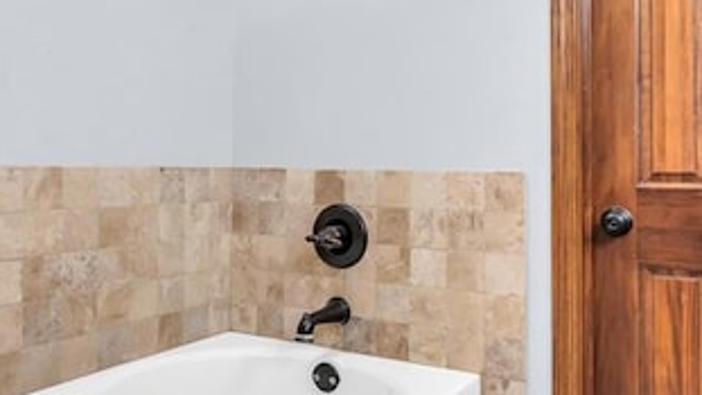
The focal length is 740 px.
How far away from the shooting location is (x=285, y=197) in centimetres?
209

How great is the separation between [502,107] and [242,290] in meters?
0.92

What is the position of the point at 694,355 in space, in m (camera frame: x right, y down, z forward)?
(0.75, 0.35, 1.63)

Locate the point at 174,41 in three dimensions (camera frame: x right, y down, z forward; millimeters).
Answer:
(-481, -424, 1995)

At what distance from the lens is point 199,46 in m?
2.08

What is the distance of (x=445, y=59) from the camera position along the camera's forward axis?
1846mm

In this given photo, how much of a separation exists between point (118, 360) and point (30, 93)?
0.68m

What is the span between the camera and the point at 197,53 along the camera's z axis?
6.79 ft

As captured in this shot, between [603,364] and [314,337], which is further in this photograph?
[314,337]

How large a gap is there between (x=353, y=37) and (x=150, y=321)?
927 mm

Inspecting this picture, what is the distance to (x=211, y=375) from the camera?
1876 millimetres

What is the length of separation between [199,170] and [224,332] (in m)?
0.49

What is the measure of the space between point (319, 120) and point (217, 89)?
333 millimetres

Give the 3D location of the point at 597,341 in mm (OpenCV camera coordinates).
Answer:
(574, 338, 1736)

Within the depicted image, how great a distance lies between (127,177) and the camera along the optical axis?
1842mm

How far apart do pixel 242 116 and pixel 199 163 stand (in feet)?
0.67

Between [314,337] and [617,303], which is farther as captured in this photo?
[314,337]

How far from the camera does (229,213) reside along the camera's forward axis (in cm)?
218

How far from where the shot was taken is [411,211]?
187cm

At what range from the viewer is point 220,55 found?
7.06ft

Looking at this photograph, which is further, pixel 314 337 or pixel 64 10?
pixel 314 337
